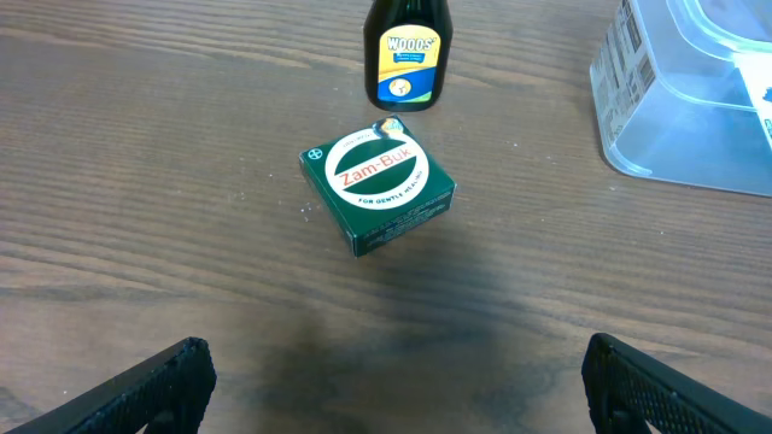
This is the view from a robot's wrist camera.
If the goal is to move the gripper away from the bottle, is the correct sideways direction left or right? Return JSON.
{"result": "left"}

how far and which way, in camera directions (left/right, up/down, forward/back), is the green Zam-Buk box at (384, 187) from the bottle at (408, 25)? (in mm) Positive means right and down and forward. Return JSON.
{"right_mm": -13, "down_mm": 92, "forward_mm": -10}

